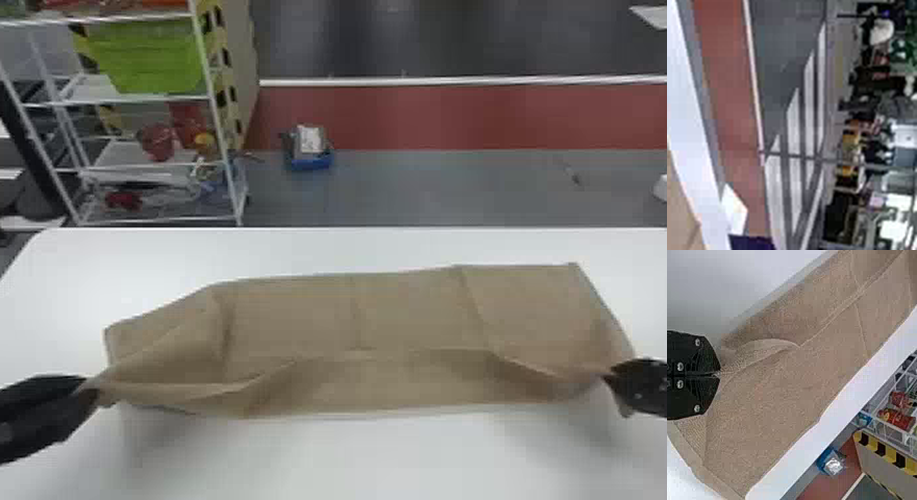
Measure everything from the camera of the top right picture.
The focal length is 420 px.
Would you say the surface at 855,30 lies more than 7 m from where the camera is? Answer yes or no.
Yes.
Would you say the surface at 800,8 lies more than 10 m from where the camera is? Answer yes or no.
No.
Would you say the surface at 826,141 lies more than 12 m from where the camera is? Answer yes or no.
No.
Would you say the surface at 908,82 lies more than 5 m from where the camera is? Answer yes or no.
Yes.
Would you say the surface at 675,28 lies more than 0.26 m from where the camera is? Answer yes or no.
Yes.
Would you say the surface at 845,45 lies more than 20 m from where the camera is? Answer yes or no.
No.
